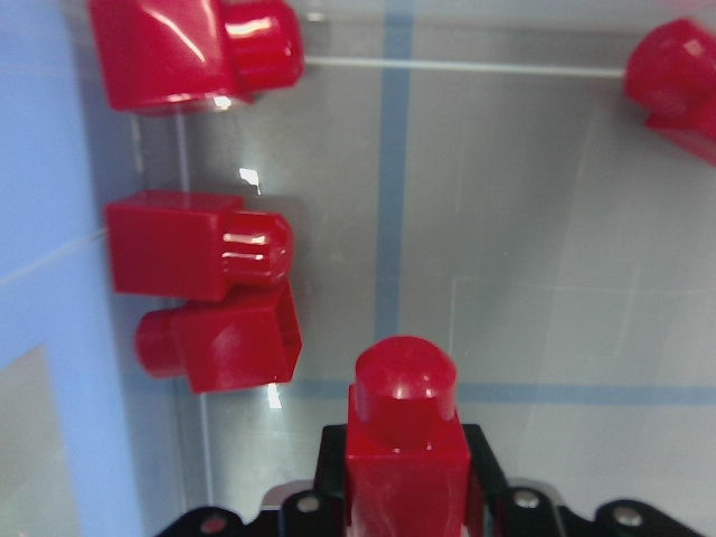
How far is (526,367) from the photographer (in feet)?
0.721

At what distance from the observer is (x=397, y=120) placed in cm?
18.6

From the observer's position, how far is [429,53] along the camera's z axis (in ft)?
0.584

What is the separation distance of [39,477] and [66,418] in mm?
18

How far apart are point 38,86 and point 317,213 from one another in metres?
0.095

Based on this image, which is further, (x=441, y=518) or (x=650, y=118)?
(x=650, y=118)

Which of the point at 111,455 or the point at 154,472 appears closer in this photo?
the point at 111,455

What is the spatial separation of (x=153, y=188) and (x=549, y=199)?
148mm

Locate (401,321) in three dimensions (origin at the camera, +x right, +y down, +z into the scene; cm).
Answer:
(1.6, 2.1, 21.2)

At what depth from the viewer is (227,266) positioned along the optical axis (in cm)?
17.3

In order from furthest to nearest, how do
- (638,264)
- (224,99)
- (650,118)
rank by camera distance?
(638,264) → (650,118) → (224,99)

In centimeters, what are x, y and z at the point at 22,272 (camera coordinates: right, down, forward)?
(-9.1, 0.1, 13.9)

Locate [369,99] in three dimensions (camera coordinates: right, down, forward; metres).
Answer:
(0.003, -0.061, 0.183)

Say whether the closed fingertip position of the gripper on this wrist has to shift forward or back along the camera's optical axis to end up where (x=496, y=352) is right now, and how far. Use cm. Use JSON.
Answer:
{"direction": "forward", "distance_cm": 5.7}

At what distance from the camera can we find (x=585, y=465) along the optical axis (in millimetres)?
237

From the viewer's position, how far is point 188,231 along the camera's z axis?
164mm

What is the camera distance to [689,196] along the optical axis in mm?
194

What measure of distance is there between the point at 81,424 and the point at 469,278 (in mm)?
147

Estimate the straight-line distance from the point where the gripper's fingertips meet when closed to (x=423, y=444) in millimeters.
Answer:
32

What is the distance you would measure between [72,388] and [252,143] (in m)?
0.101

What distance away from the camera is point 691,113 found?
0.159 m

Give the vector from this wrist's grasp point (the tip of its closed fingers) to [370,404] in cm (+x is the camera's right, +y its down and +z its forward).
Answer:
(-1.0, -2.3, -2.7)

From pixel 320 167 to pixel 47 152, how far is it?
0.086 meters

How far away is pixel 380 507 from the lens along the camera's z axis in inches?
5.15

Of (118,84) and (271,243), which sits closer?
(118,84)

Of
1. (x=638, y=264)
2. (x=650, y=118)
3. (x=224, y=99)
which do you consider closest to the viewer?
(x=224, y=99)

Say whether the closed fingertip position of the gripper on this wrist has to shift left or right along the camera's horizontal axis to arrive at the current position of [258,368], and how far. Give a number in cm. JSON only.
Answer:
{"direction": "left", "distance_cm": 4.8}
